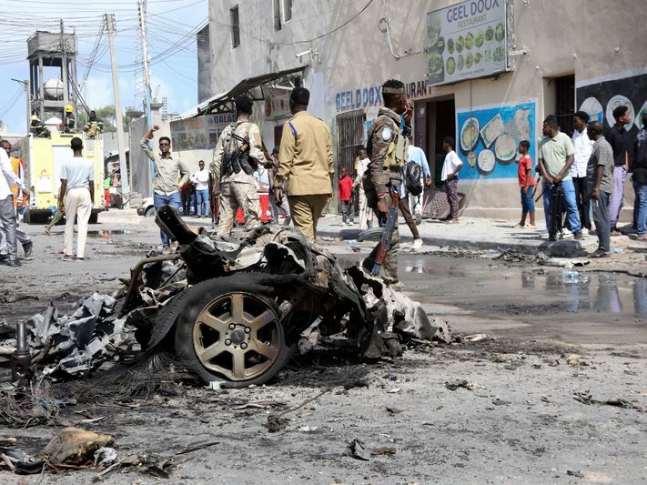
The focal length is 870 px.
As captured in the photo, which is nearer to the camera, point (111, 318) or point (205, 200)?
point (111, 318)

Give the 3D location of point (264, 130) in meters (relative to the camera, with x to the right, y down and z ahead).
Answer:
(-2.21, -4.19, 32.41)

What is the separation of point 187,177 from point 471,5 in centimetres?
1029

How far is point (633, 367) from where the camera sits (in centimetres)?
540

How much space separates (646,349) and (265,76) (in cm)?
2397

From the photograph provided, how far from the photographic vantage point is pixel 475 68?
20905 millimetres

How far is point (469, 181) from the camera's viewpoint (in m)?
21.4

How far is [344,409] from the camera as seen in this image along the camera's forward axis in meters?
4.44

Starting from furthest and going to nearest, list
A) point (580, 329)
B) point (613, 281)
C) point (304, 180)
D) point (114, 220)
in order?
1. point (114, 220)
2. point (613, 281)
3. point (304, 180)
4. point (580, 329)

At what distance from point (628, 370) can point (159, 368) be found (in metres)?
2.81

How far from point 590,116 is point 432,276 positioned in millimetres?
8305

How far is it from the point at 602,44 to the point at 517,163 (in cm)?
346

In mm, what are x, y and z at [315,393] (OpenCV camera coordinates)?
(-45, 830, 4762)

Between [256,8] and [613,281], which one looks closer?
[613,281]

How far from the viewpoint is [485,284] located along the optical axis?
10031mm

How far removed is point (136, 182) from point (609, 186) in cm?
3807

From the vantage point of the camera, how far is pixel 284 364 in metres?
4.92

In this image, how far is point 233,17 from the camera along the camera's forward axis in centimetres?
3490

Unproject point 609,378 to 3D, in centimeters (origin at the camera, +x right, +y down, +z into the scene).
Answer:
(167, 80, 508)

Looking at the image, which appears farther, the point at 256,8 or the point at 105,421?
the point at 256,8

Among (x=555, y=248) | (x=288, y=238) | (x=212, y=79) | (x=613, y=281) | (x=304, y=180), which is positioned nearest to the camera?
(x=288, y=238)

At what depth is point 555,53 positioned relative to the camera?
1853 cm

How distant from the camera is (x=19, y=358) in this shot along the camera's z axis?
4.76 metres
